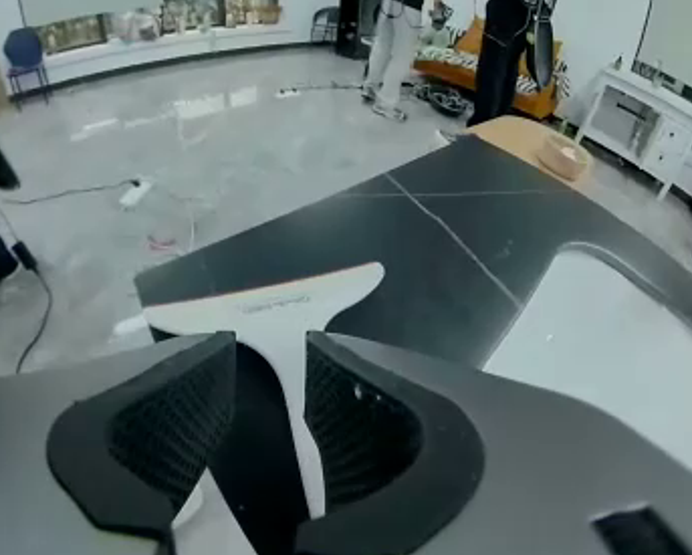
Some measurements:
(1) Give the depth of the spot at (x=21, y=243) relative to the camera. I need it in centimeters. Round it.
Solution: Depth: 82 cm.
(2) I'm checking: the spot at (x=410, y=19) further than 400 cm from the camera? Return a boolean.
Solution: False
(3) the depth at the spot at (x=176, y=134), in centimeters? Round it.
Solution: 166 cm.
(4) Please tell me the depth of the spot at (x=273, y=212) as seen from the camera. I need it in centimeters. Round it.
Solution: Close to 135 cm.
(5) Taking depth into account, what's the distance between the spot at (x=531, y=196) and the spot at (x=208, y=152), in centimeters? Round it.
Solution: approx 175 cm
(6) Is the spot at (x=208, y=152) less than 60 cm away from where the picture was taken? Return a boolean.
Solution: False
